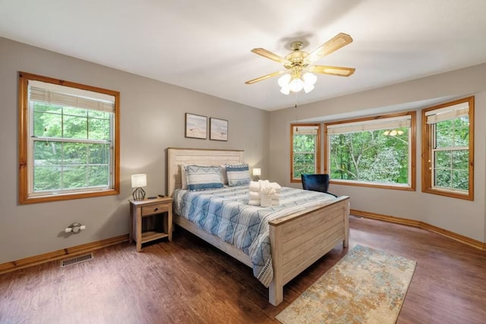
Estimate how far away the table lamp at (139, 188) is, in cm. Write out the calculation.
Edge pixels: (139, 173), (139, 200)
True span: about 37.5 cm
Span in pixels = 200 - 173 = 27 px
Focal length: about 200 px
Distance from the camera = focal length * true span / span in pixels = 200 * 37.5 / 27 = 277.8 cm
